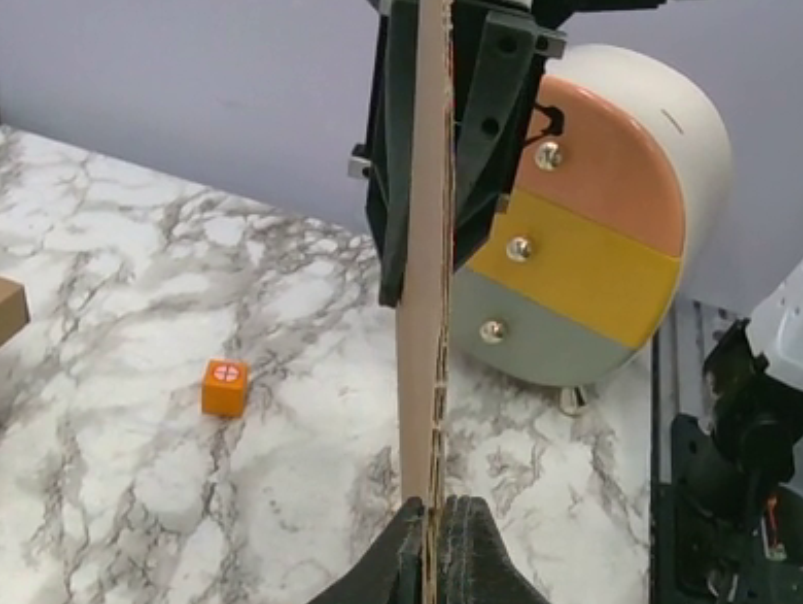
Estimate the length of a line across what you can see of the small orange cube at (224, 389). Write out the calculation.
Physical size: about 3.9 cm
Opposite edges: (221, 414), (228, 361)
Apparent size = sqrt((228 - 221)^2 + (414 - 361)^2) = 53 px
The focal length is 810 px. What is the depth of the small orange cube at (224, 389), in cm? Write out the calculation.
Depth = focal length * physical size / apparent size = 810 * 3.9 / 53 = 59.6 cm
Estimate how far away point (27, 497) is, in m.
0.50
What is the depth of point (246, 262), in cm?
74.7
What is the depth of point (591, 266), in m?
0.60
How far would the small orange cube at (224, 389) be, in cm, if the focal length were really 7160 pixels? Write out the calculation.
Depth = focal length * physical size / apparent size = 7160 * 3.9 / 53 = 526.9 cm
